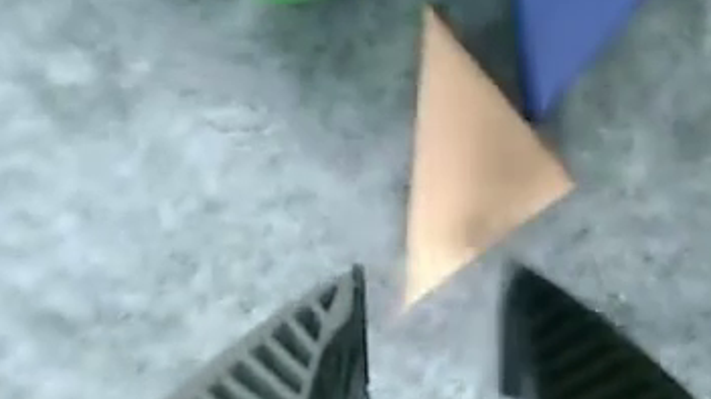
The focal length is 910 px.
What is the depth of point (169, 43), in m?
0.14
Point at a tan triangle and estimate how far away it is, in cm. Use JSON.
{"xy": [470, 165], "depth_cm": 14.5}
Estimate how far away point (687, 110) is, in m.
0.15
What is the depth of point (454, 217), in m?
0.15
